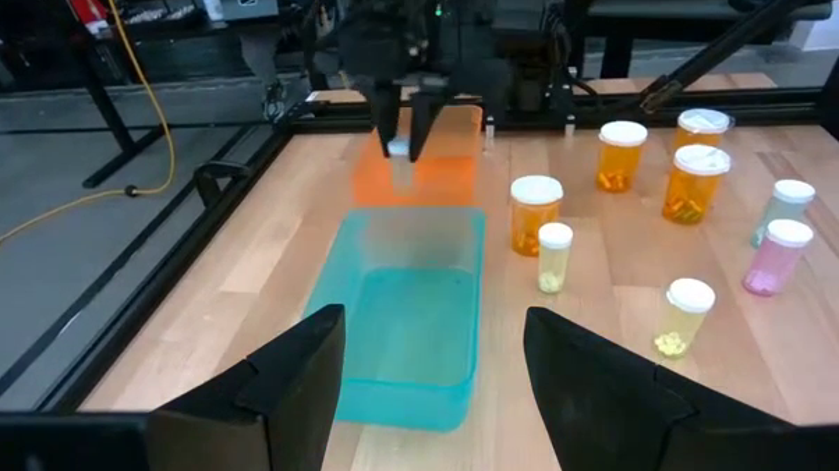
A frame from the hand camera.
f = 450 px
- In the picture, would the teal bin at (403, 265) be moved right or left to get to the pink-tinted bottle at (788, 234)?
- Right
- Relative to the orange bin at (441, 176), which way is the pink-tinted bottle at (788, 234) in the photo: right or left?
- Right
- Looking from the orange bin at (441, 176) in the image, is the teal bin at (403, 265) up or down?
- Down
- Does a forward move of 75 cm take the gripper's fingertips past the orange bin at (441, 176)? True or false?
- True
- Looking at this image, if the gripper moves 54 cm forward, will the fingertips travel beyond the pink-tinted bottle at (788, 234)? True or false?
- True
